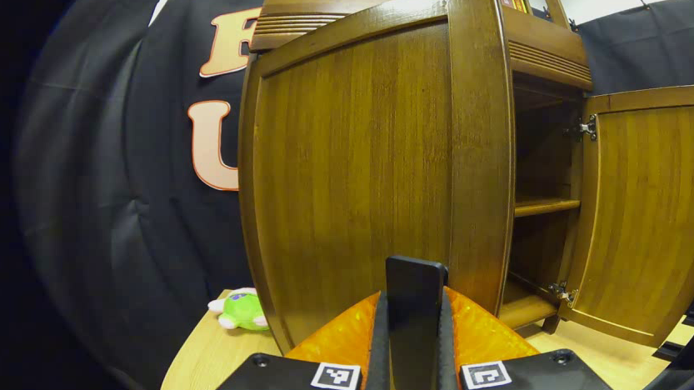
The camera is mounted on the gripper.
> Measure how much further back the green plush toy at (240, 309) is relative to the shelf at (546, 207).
22.0 cm
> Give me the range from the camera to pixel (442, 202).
14.4 cm
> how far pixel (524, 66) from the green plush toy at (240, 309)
80.4 cm
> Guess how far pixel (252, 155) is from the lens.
28.3 cm
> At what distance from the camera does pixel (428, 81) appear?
13.9 cm
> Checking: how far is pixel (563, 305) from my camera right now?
38.6 cm
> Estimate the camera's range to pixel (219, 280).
88.9 cm
